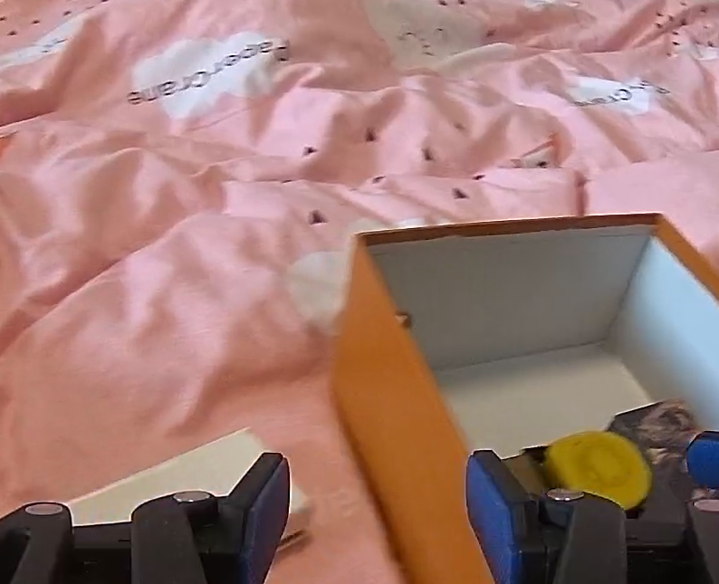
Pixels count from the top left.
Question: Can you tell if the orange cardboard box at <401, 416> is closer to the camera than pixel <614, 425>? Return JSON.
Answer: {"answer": true}

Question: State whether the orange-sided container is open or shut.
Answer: Open at the top

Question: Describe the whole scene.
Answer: An open box with orange sides and a pale interior sits on rumpled pink bedding, with a round yellow item and some darker things inside it. A flat cream-white object lies on the bedding to the left of the box. Black and blue gripper fingers reach in along the bottom edge.

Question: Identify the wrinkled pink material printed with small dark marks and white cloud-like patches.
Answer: It is a piece of bedding, such as a duvet or its cover.

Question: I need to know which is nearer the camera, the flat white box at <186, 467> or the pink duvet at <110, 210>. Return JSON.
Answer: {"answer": "flat white box"}

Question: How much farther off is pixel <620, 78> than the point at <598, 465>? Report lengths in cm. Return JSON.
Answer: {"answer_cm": 56.2}

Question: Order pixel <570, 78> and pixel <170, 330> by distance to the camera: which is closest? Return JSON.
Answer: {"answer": "pixel <170, 330>"}

